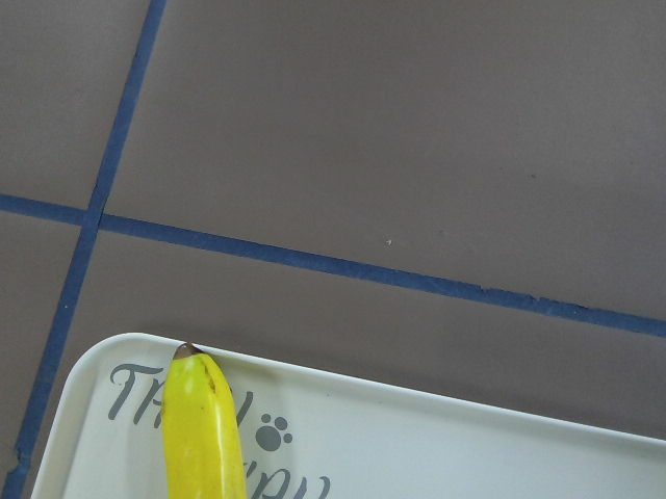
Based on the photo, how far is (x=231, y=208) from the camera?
11.47 inches

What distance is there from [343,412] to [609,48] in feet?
0.983

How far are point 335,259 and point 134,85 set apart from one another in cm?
16.7

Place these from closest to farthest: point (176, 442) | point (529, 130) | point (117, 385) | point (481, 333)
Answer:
point (176, 442)
point (117, 385)
point (481, 333)
point (529, 130)

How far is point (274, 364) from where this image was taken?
0.268 metres

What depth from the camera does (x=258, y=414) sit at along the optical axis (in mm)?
267

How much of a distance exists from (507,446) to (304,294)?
0.143 metres

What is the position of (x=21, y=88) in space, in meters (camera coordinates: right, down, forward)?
(-0.194, -0.102, 0.299)

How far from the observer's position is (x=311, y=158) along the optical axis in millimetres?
301

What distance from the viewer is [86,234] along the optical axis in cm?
28.3

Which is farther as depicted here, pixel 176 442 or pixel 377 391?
pixel 377 391

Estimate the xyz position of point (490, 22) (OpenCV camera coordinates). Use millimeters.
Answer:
(107, -157, 329)

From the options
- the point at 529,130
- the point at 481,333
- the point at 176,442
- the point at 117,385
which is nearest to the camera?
the point at 176,442

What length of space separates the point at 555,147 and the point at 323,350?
0.648 feet

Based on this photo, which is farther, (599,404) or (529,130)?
(529,130)

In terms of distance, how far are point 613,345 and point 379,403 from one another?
0.478 feet

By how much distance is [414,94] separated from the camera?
314 mm

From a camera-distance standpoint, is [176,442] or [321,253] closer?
[176,442]

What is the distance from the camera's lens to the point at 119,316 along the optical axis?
27.4 cm

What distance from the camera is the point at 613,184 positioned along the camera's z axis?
1.016 feet

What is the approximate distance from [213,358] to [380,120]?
6.98 inches

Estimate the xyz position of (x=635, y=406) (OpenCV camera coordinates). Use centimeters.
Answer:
(17.6, 9.1, 28.2)

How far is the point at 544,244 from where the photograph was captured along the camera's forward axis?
0.299m
